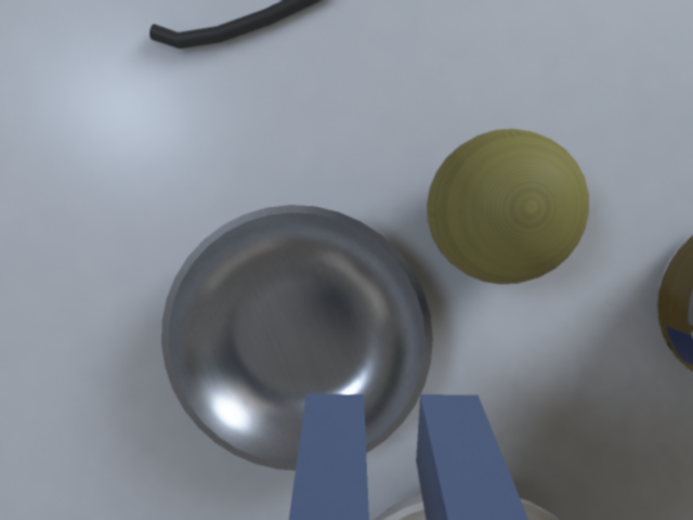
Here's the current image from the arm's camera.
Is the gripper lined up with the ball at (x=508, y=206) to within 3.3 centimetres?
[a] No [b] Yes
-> [a] No
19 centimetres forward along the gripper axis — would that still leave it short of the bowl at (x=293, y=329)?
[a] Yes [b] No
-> [b] No
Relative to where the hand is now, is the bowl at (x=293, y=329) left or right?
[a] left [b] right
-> [a] left
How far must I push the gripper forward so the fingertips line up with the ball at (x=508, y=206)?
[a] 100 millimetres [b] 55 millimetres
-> [b] 55 millimetres
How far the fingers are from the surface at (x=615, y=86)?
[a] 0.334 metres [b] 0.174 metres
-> [b] 0.174 metres
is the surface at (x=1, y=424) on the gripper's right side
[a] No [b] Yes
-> [a] No
